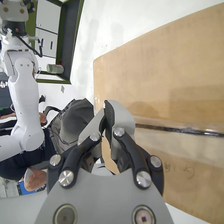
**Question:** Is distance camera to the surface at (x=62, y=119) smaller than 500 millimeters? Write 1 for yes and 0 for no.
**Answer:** 0

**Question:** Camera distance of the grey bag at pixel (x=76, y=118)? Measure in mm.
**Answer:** 616 millimeters from the camera.

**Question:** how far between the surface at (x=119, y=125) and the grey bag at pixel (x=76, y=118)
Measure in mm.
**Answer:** The distance is about 568 millimeters.

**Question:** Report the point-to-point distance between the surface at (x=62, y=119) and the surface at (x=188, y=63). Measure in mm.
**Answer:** That's roughly 700 millimeters.

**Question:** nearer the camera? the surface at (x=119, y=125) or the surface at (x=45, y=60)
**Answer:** The surface at (x=119, y=125) sits closer.

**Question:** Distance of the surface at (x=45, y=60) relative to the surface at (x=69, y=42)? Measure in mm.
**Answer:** Looks like 1521 millimeters.

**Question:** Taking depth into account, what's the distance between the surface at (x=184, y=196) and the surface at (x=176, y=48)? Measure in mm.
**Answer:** Around 172 millimeters, point to point.

